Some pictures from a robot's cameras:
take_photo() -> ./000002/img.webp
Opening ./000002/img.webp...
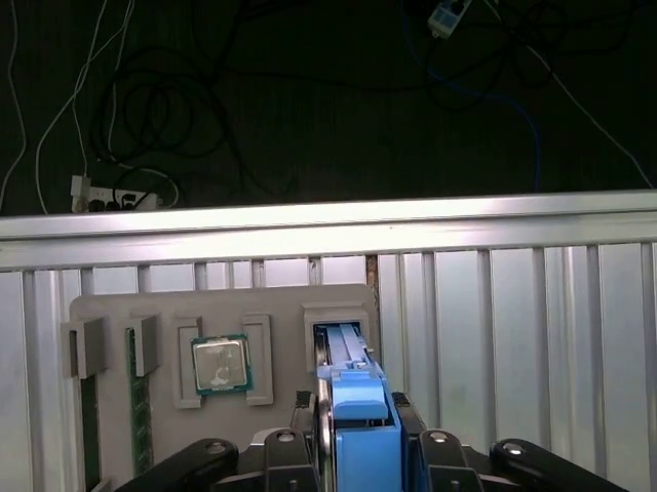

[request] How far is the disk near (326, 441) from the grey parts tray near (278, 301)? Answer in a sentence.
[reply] They're about 5.9 inches apart.
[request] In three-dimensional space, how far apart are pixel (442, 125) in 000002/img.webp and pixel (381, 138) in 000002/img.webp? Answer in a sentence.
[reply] My estimate is 6.9 inches.
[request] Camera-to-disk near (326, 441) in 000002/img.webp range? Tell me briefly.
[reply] Roughly 5.1 inches from the viewpoint.
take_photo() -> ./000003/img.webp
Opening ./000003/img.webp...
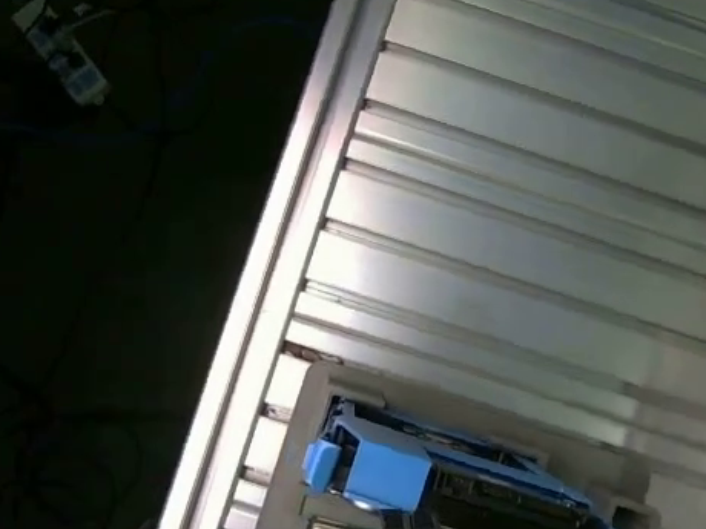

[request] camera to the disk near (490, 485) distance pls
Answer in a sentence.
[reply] I'd say 8.3 inches.
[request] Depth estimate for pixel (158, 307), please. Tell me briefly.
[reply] Approximately 46.4 inches.
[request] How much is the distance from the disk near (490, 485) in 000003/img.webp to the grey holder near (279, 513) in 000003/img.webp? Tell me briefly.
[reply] Roughly 6.9 inches in a straight line.
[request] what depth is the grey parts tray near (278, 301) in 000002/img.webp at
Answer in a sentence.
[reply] Its depth is about 10.7 inches.
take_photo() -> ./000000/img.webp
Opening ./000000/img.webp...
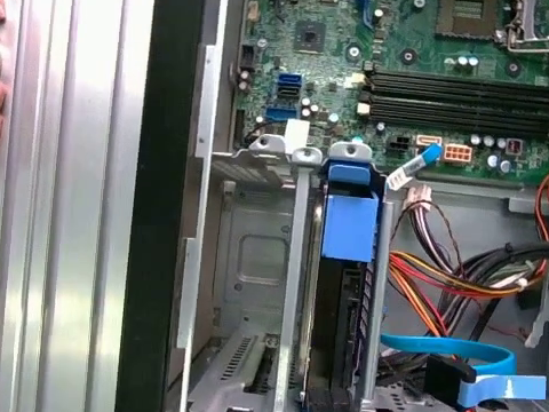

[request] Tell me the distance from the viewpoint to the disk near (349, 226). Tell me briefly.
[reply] Maybe 7.3 inches.
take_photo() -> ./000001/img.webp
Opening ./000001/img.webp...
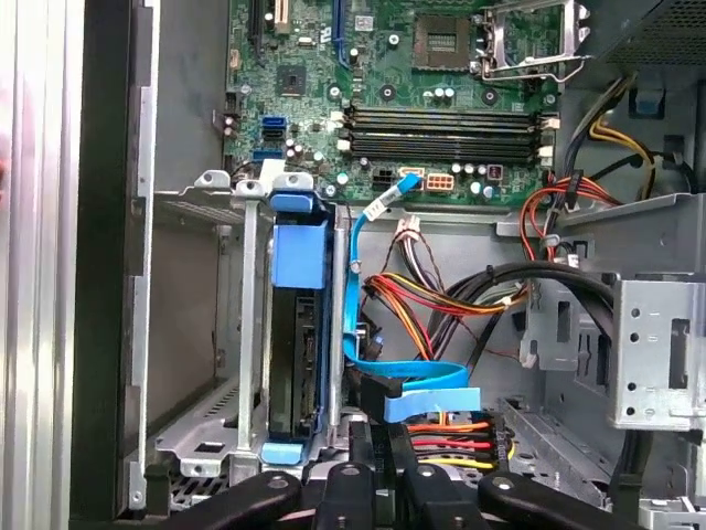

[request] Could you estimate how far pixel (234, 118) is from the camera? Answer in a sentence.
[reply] It's about 12.5 inches away.
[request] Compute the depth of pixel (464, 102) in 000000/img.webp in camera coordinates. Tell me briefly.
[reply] Roughly 12.4 inches.
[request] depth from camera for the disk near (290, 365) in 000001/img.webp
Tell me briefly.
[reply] Estimated at 7.4 inches.
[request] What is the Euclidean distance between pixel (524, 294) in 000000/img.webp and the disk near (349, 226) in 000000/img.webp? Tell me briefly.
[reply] Roughly 8.5 inches.
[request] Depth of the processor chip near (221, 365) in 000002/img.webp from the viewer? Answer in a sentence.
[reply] It's 10.2 inches away.
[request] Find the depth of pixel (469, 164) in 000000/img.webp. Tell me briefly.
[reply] Maybe 12.5 inches.
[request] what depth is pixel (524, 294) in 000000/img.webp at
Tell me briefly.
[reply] 12.7 inches.
